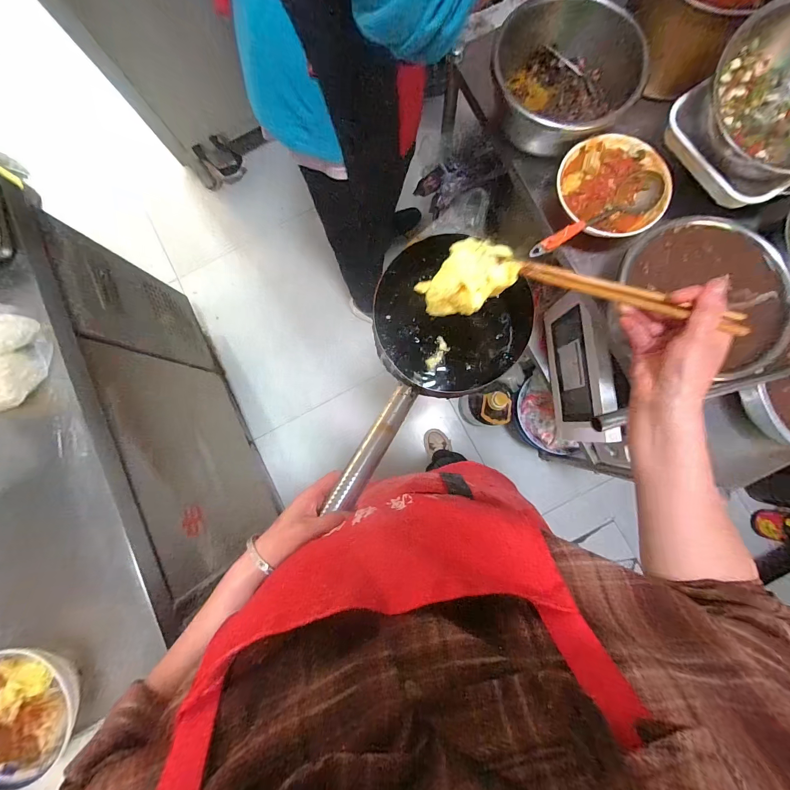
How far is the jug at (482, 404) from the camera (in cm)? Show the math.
Edges: (458, 404), (512, 404)
Real size: about 19.5 cm
Apparent size = 512 - 458 = 54 px
Focal length: about 340 px
Depth = focal length * real size / apparent size = 340 * 19.5 / 54 = 122.8 cm
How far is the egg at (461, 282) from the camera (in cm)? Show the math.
Edges: (425, 310), (510, 248)
Real size: about 10.7 cm
Apparent size = sqrt((510 - 425)^2 + (310 - 248)^2) = 105 px
Depth = focal length * real size / apparent size = 340 * 10.7 / 105 = 34.6 cm
